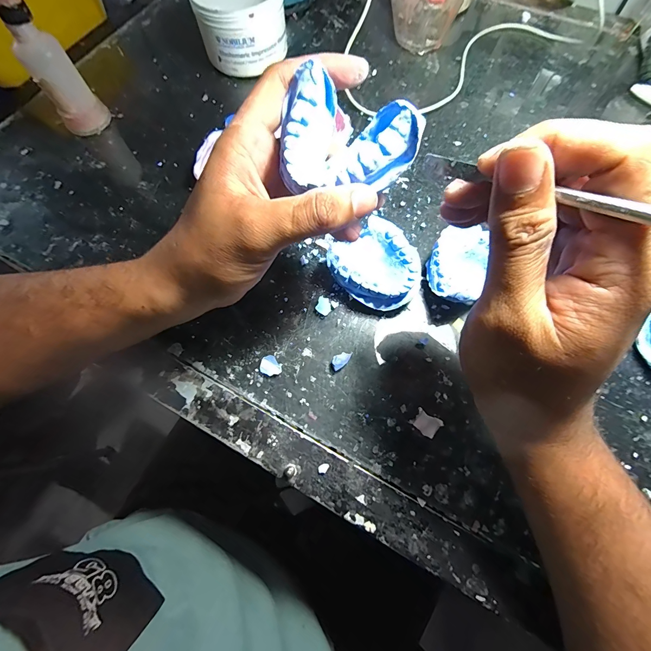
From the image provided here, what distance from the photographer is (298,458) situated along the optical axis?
22.7cm

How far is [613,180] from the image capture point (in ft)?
0.356

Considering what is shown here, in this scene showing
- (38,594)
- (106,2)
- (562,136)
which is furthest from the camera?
(106,2)

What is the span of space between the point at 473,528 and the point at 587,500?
88 millimetres

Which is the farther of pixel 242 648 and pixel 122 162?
pixel 122 162

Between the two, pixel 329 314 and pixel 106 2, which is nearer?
pixel 329 314

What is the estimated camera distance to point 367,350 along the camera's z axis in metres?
0.251

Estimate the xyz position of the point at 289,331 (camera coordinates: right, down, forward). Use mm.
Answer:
(-28, 4, 258)

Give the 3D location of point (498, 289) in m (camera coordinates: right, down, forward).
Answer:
(0.069, -0.014, 0.130)

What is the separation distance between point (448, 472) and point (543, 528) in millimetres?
64

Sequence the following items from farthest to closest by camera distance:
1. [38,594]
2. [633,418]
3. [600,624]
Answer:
[633,418] → [38,594] → [600,624]

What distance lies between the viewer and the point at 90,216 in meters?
0.301

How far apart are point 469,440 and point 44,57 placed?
0.461m

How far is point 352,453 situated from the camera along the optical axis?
0.227 meters

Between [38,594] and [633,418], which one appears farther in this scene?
[633,418]

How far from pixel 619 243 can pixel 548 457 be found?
96 mm

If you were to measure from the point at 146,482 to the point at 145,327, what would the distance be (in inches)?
13.50

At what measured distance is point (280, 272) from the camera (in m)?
0.276

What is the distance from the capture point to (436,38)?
0.364m

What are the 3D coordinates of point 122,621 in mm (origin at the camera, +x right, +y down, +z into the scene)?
(-140, 204, 225)

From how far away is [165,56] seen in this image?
378 mm

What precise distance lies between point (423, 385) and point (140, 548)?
288mm

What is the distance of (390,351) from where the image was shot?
0.251 meters
